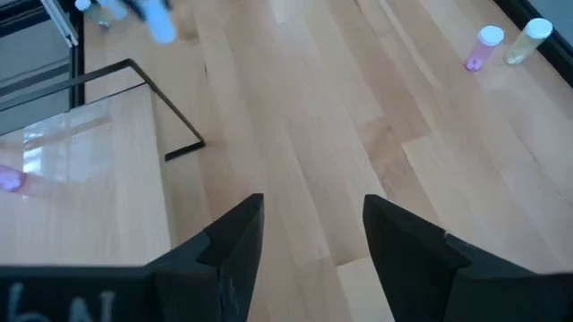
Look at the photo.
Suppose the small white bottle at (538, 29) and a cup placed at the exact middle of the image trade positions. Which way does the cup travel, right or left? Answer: right
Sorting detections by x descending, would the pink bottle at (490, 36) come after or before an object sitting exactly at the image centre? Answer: before
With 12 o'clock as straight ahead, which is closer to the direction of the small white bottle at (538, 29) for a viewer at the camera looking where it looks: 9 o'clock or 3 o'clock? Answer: 3 o'clock
